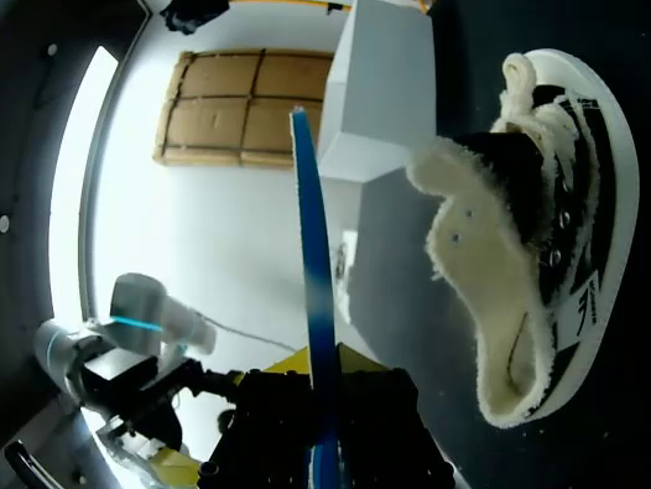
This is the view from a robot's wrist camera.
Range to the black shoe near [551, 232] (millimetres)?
72 mm
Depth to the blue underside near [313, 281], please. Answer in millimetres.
79 mm
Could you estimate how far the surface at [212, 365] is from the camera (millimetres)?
1497 mm
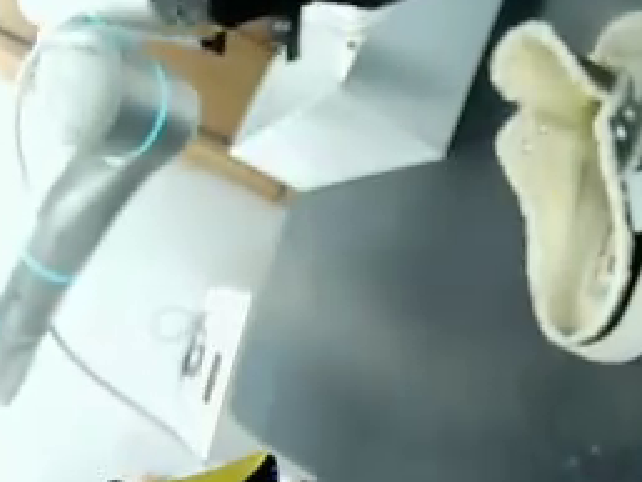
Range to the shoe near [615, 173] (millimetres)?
245 mm
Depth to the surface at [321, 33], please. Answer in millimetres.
876 mm
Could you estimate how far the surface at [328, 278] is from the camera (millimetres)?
673 mm
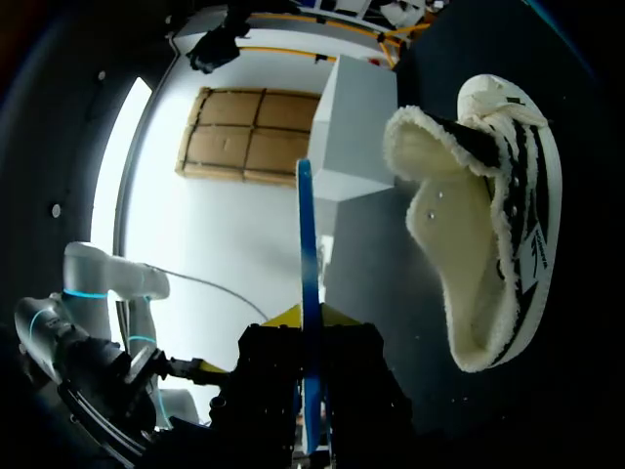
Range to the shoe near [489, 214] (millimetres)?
131 mm
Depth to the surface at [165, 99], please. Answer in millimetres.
1327 mm
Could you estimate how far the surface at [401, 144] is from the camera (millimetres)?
113 mm
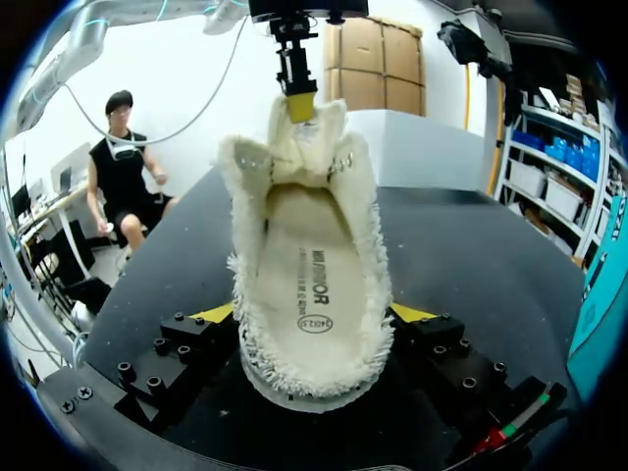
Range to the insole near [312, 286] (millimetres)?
118 mm
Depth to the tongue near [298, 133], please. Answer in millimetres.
171 mm
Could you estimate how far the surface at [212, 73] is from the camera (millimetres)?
1028 mm
